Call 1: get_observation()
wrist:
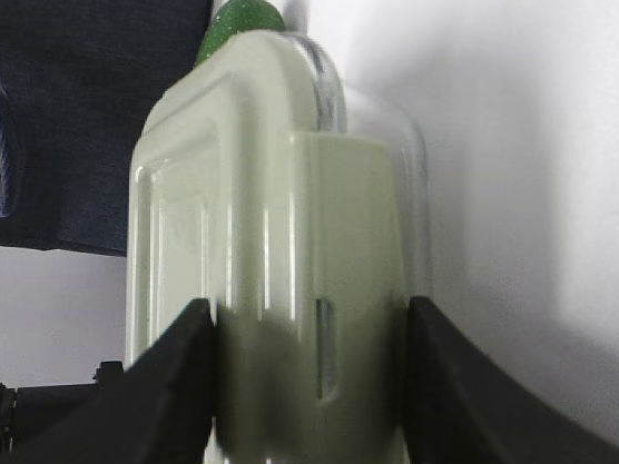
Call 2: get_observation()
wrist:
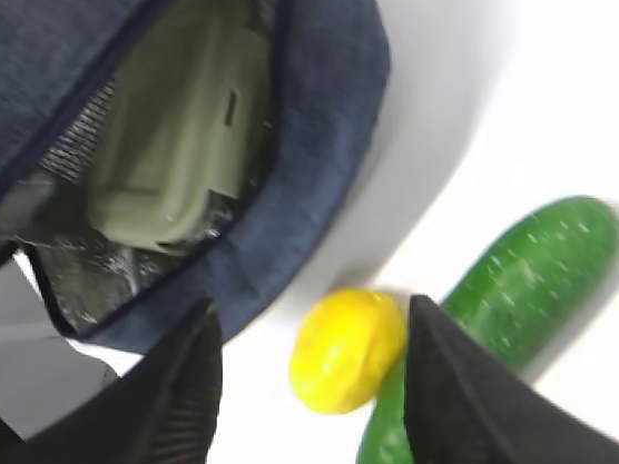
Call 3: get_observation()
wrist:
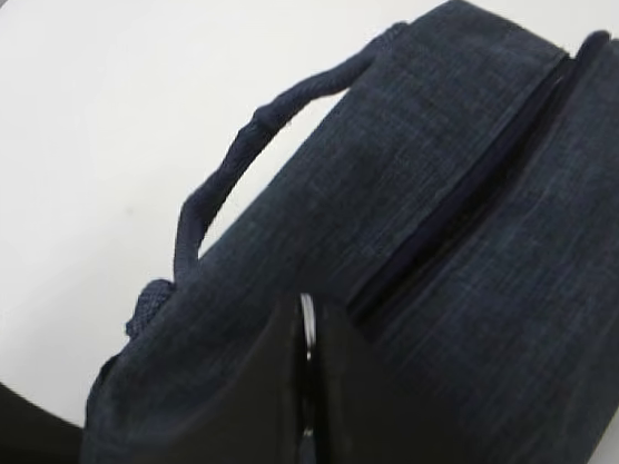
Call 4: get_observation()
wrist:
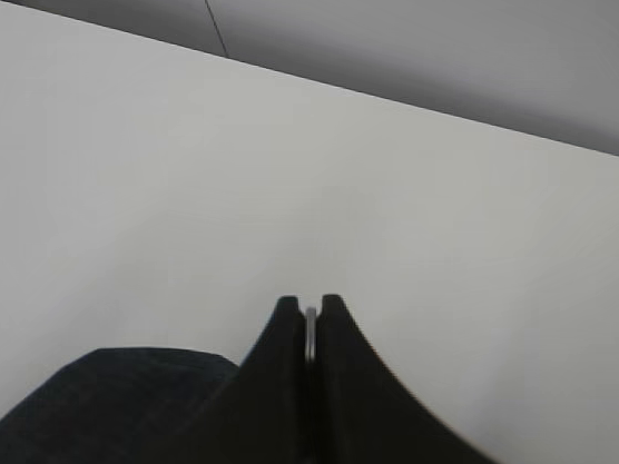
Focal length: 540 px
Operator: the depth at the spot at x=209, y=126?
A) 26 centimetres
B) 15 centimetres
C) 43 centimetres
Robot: C) 43 centimetres
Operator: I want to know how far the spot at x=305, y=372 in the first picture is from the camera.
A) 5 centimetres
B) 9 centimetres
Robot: B) 9 centimetres
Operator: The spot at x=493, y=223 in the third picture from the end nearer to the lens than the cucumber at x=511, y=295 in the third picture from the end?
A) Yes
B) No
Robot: B) No
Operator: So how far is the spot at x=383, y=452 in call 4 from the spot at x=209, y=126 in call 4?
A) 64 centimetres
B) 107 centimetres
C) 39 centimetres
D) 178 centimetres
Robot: C) 39 centimetres
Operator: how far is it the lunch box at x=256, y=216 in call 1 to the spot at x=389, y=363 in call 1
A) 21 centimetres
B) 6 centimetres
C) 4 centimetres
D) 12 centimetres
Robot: C) 4 centimetres
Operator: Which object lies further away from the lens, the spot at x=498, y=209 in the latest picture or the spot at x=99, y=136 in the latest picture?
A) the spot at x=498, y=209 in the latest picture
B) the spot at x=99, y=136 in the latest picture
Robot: B) the spot at x=99, y=136 in the latest picture
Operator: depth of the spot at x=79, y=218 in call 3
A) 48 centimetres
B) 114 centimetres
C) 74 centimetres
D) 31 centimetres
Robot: A) 48 centimetres
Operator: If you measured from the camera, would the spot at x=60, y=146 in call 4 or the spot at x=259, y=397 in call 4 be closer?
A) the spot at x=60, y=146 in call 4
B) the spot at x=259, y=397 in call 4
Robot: B) the spot at x=259, y=397 in call 4
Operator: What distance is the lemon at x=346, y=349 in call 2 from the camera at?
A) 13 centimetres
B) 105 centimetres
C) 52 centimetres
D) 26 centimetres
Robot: D) 26 centimetres
